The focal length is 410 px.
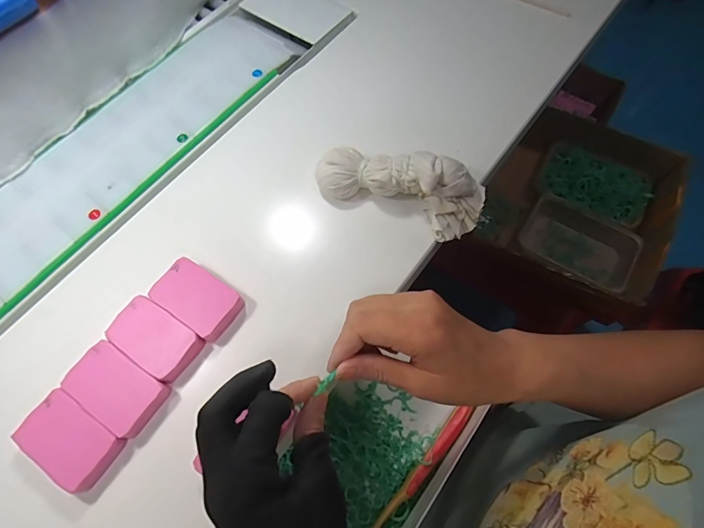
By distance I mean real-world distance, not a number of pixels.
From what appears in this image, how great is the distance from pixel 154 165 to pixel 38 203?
0.372ft

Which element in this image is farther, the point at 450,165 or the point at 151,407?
the point at 450,165

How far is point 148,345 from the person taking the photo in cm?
33.9

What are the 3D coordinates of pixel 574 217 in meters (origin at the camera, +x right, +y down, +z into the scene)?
(0.358, -0.075, 0.663)

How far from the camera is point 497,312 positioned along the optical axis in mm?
759

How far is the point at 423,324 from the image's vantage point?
0.807 ft

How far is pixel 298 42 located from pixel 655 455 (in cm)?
52.3

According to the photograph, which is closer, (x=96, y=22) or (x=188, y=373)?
(x=188, y=373)

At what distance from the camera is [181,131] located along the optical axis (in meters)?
0.44

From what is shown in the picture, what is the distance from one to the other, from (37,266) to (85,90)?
0.20 meters

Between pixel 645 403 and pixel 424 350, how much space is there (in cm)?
17.0

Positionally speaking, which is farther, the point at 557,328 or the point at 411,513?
the point at 557,328

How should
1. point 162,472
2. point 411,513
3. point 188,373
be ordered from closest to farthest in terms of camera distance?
point 162,472, point 188,373, point 411,513

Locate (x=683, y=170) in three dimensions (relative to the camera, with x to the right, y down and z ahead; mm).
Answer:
(499, -140, 618)

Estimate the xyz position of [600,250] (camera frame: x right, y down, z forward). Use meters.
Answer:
(0.401, -0.021, 0.662)

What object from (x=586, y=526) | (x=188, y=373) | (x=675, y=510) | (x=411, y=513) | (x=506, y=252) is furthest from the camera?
(x=506, y=252)

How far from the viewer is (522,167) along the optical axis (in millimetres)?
787

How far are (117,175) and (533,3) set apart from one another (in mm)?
536

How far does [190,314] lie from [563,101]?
1401mm

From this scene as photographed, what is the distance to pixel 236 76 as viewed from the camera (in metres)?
0.47

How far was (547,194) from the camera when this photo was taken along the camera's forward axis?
2.161 ft

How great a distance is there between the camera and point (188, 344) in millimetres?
337

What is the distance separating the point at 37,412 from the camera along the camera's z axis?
0.32 metres
